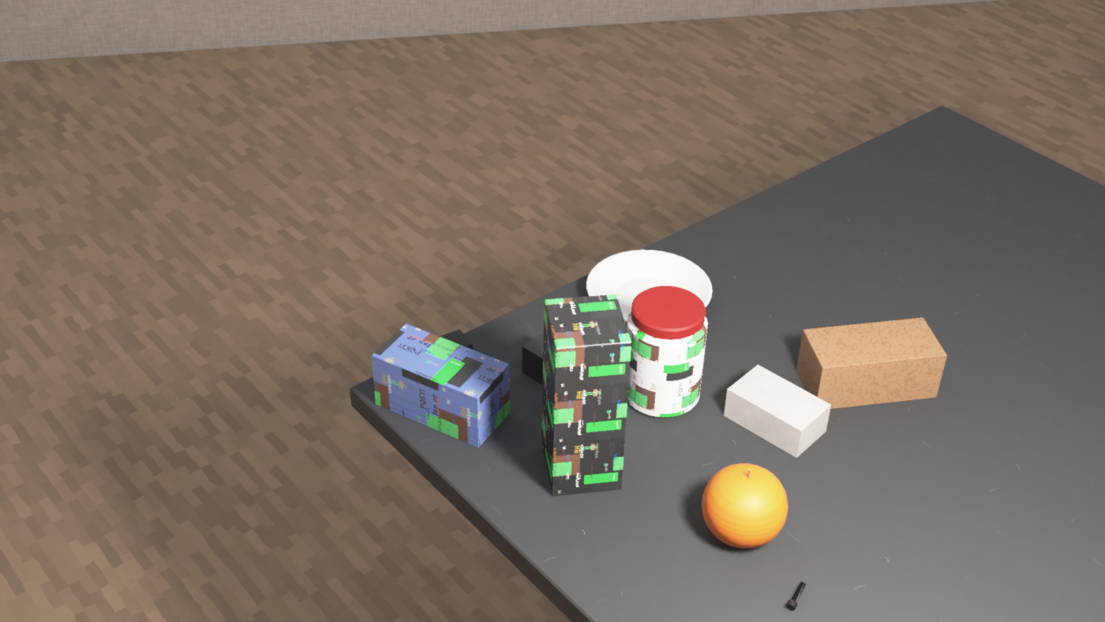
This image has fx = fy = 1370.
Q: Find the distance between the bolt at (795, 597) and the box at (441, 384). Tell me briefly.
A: They're about 0.41 m apart.
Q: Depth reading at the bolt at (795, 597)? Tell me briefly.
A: It's about 1.27 m away.
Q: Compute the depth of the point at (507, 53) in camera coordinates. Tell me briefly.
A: I'd estimate 3.62 m.
